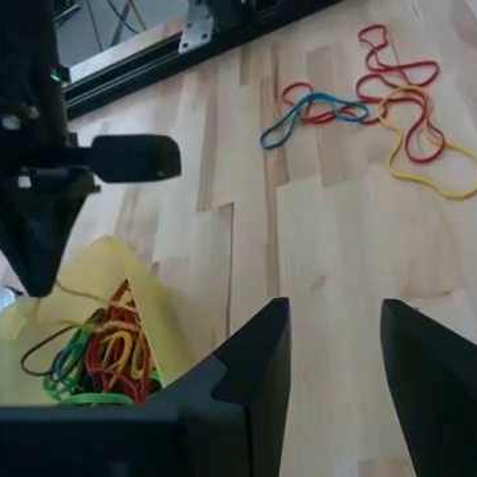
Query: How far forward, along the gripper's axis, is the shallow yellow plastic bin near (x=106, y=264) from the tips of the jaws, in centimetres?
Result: Around 23.1cm to go.
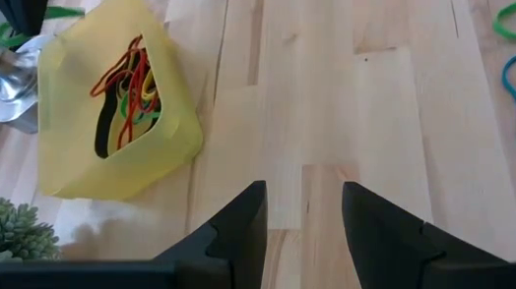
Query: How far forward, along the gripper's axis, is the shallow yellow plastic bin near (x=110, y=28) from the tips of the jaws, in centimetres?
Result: Around 26.4cm to go.
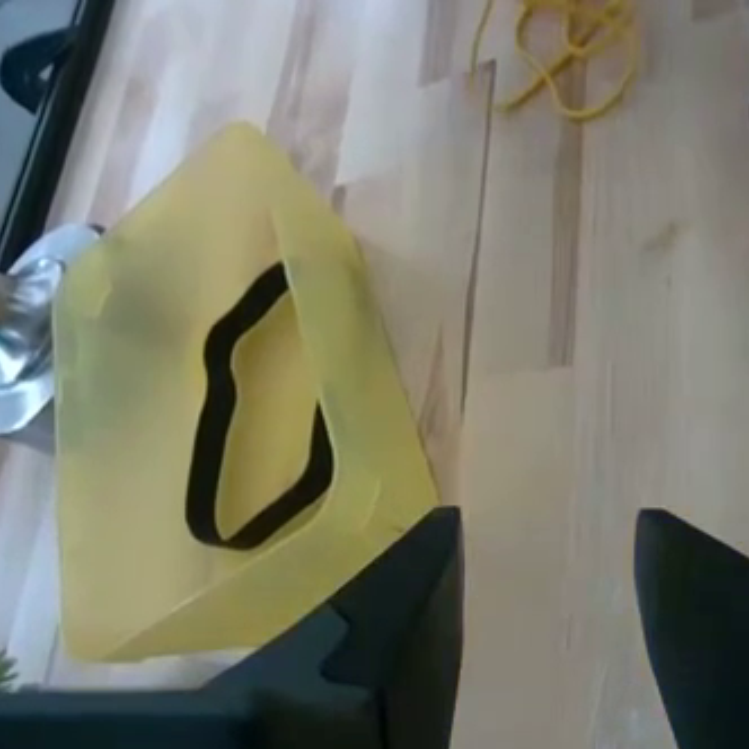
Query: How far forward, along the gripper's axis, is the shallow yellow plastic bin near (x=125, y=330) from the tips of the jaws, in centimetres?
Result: Around 23.9cm to go.
